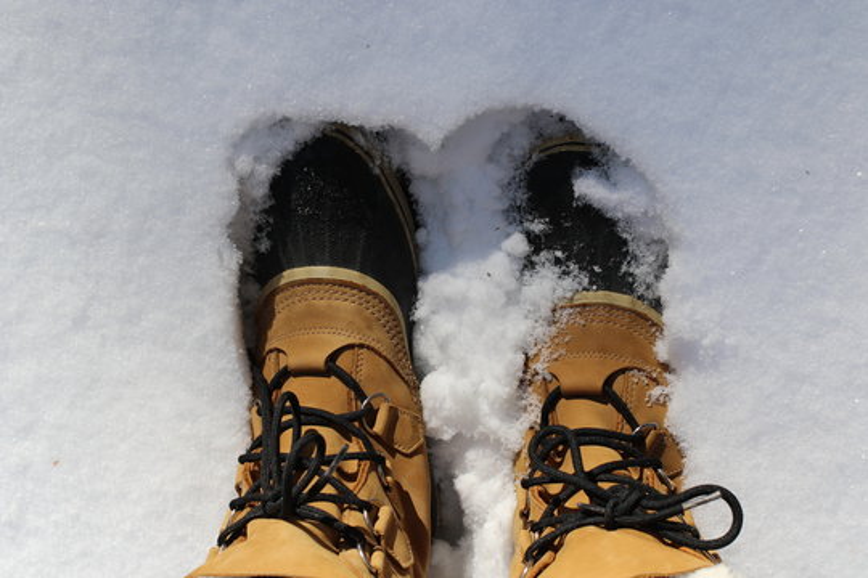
> What's the camera's distance to the black shoelace @ (618, 487)? A rough figure will do. Answer in a sentence.
The depth of the black shoelace @ (618, 487) is 768mm.
